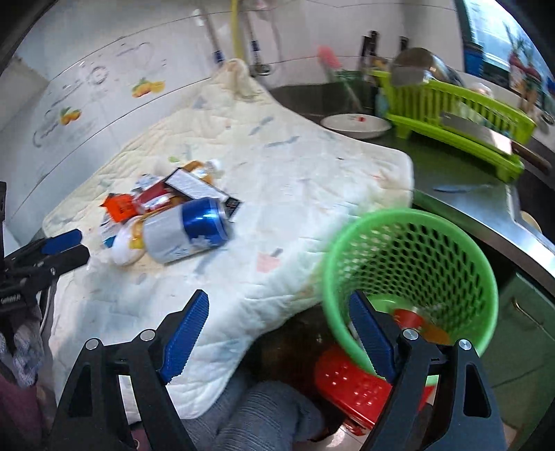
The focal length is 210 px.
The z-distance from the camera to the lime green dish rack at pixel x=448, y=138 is 32.6 centimeters.
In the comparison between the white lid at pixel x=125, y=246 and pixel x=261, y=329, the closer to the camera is pixel x=261, y=329.
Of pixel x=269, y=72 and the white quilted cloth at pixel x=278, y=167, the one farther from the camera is pixel x=269, y=72.
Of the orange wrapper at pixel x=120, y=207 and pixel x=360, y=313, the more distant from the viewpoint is the orange wrapper at pixel x=120, y=207.
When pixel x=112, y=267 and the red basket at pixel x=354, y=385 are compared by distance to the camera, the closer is pixel x=112, y=267.
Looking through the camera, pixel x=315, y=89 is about 60.0 centimeters away.
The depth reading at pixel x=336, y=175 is 33.6 centimeters.
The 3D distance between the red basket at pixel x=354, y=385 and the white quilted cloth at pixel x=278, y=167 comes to 47.0 centimeters.
